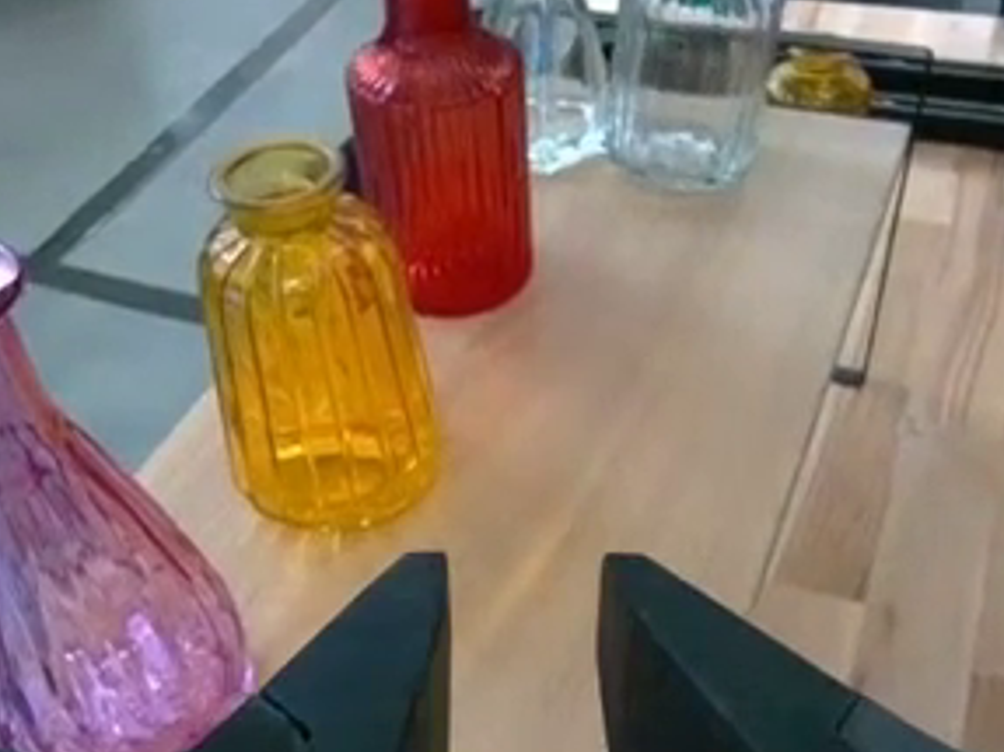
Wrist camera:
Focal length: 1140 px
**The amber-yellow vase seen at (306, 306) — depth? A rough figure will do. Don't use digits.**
Thirty centimetres.

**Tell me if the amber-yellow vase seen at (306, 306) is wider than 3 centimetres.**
Yes.

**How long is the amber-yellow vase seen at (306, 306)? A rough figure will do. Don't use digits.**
Eleven centimetres.

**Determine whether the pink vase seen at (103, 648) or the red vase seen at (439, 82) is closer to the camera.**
The pink vase.

